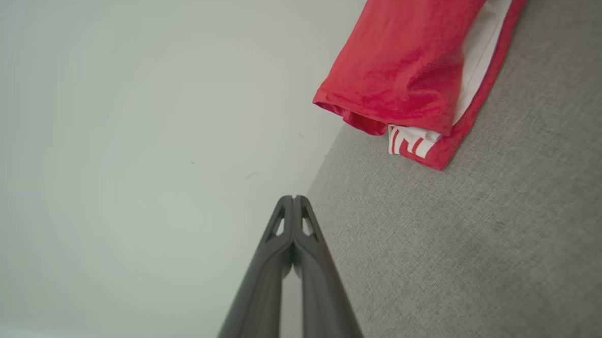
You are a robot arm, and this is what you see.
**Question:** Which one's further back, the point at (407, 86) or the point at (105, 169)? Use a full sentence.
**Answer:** In terms of distance to the camera, between the point at (407, 86) and the point at (105, 169) the larger belongs to the point at (105, 169).

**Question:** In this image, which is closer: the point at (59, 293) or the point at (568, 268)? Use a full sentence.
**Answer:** Checking the point at (59, 293) against the point at (568, 268), the one with less depth is the point at (568, 268).

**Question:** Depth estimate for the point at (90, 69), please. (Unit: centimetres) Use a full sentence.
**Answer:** The point at (90, 69) lies at roughly 39.0 cm from the camera.

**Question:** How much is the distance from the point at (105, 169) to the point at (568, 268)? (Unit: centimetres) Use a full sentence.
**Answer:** From the point at (105, 169) to the point at (568, 268) it is 57.4 cm.

